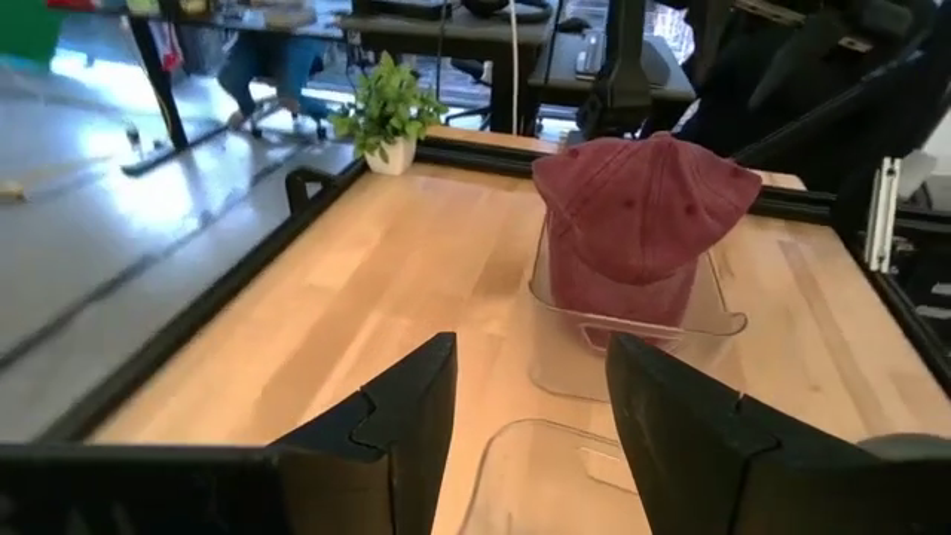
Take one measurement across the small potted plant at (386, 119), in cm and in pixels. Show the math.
Actual span ~ 13.3 cm
Edges: (357, 151), (418, 85)
Span in pixels = sqrt((418 - 357)**2 + (151 - 85)**2) = 90 px
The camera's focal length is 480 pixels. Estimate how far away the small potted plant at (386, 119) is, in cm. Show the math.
Depth = focal length * actual span / span in pixels = 480 * 13.3 / 90 = 70.9 cm
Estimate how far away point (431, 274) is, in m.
0.580
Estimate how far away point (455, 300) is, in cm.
54.1
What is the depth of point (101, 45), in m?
3.595
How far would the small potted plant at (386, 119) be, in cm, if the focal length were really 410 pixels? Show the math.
Depth = focal length * actual span / span in pixels = 410 * 13.3 / 90 = 60.6 cm
